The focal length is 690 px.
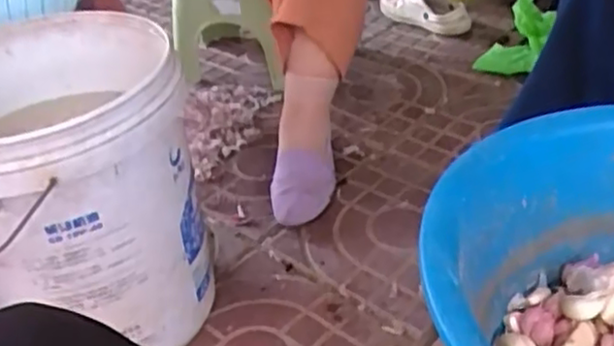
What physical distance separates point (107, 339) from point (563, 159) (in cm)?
32.5

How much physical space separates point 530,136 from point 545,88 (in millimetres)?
341

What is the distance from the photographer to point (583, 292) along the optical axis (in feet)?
1.512

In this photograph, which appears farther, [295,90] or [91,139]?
[295,90]

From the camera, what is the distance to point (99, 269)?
0.751 meters

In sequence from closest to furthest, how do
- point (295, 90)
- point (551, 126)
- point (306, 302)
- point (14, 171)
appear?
point (551, 126) < point (14, 171) < point (306, 302) < point (295, 90)

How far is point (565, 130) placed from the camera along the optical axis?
0.473 meters

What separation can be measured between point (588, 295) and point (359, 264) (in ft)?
1.717

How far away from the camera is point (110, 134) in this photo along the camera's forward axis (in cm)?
65.5

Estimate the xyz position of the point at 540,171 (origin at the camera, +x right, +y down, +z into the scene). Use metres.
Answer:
(0.164, -0.001, 0.472)

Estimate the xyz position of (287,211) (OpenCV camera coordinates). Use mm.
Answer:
(-28, 57, 1026)

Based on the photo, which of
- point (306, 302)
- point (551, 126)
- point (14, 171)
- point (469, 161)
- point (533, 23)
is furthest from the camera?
point (533, 23)

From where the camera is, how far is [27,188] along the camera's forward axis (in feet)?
2.096

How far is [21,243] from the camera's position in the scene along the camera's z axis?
2.311 feet

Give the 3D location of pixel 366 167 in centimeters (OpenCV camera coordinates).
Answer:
(10.0, -1.0, 114.0)

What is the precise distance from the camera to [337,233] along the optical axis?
102.8cm

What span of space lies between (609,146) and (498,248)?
11.6cm

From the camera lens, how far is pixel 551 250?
502 millimetres

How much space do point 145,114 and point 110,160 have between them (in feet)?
0.185

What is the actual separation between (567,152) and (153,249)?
1.564 ft

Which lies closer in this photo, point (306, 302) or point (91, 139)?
point (91, 139)

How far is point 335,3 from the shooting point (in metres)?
0.914

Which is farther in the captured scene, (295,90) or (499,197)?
(295,90)
